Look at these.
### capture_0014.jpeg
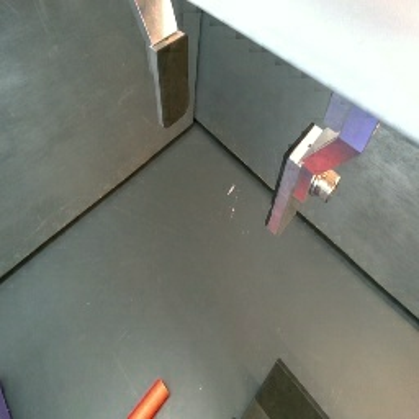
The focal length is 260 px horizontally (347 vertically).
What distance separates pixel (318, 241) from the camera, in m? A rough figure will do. approx. 0.34 m
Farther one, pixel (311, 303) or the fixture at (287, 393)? pixel (311, 303)
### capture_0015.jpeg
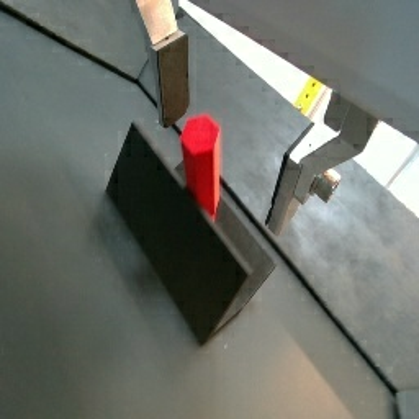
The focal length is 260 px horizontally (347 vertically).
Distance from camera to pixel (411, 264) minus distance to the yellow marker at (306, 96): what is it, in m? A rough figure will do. approx. -0.17 m
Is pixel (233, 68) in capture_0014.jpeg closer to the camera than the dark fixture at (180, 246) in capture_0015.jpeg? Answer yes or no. no
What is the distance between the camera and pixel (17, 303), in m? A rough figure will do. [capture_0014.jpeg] approx. 0.30 m
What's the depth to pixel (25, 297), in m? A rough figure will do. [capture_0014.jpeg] approx. 0.30 m
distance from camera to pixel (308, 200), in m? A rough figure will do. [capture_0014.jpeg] approx. 0.35 m
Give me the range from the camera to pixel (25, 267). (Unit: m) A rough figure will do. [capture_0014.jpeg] approx. 0.32 m
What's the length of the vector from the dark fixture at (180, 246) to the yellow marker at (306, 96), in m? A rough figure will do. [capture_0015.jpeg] approx. 0.46 m
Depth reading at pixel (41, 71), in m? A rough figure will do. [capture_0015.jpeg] approx. 0.28 m
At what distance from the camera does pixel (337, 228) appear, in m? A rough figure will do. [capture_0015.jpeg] approx. 0.38 m
